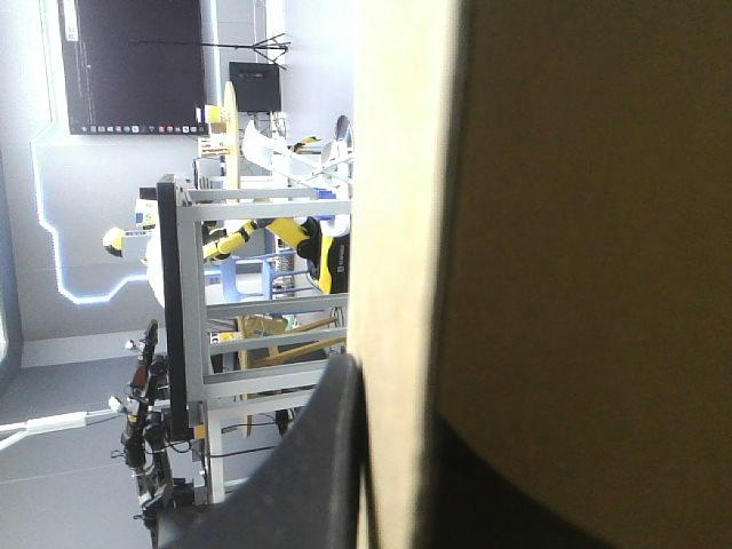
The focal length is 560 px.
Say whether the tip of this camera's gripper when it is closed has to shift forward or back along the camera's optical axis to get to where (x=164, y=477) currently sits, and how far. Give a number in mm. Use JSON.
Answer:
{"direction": "forward", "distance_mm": 2177}

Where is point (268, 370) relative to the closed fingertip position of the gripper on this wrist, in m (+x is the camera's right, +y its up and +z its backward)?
(-0.351, -0.431, -2.001)

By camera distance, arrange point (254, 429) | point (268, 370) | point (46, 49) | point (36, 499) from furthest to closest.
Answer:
point (46, 49) → point (36, 499) → point (254, 429) → point (268, 370)

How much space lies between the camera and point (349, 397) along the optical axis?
0.096 meters

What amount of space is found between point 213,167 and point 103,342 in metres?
2.294

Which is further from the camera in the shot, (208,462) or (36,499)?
(36,499)

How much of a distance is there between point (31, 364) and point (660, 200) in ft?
22.279

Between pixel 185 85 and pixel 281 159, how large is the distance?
10.066 feet

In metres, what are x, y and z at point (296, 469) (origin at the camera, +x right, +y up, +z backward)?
(-0.009, -0.030, -0.076)

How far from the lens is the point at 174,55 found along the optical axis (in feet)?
19.028

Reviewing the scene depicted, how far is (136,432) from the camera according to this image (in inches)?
87.96

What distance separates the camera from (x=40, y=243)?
19.103ft

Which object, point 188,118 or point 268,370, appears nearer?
point 268,370

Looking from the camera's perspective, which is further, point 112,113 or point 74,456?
point 112,113

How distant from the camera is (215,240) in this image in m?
5.267

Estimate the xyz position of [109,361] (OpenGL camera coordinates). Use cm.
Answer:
(-261.1, -119.6, -590.2)

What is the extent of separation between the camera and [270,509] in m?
0.066

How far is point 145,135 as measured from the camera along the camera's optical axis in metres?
5.868

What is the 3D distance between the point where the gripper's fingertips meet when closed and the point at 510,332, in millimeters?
50

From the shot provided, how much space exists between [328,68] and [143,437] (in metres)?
3.301

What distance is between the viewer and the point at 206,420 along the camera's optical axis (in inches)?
86.44

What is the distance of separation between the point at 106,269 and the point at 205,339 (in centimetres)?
443.6

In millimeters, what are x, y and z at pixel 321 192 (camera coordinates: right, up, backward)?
(-231, 315, -3284)

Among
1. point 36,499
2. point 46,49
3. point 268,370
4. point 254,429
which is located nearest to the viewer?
point 268,370

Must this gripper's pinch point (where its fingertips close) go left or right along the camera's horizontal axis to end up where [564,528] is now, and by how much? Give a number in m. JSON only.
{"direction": "right", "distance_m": 0.020}

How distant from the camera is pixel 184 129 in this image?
5.897 meters

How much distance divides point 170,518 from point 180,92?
15.330 ft
